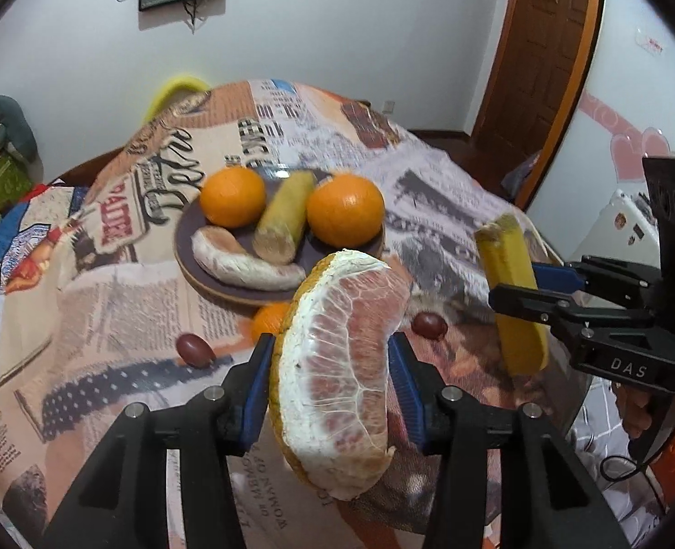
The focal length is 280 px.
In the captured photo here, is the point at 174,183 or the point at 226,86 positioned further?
the point at 226,86

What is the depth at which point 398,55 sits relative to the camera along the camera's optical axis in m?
1.322

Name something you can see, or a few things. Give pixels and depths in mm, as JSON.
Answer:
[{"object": "tabletop", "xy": [120, 340], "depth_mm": 156}, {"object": "plate", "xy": [206, 285], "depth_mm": 192}, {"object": "big peeled pomelo wedge", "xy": [343, 367], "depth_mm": 103}, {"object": "small orange", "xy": [268, 318], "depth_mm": 168}]

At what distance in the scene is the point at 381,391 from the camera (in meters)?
0.107

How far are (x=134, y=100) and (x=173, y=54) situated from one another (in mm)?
295

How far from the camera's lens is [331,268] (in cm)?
13.1

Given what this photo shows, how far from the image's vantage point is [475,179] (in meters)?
1.642

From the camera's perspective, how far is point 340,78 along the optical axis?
1330 mm

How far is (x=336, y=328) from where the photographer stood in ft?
0.361

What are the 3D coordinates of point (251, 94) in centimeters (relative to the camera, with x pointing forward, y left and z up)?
(50.1, 18.6, 39.2)

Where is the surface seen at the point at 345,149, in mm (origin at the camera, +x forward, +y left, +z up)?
(402, -13, 192)

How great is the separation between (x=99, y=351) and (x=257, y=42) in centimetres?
146.7

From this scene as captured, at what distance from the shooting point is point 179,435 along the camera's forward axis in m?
0.061

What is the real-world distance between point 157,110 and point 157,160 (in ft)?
3.565

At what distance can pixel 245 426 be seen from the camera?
0.068m

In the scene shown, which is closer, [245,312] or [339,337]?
[339,337]

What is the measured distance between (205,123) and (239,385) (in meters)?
0.510

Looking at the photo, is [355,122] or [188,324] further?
[355,122]
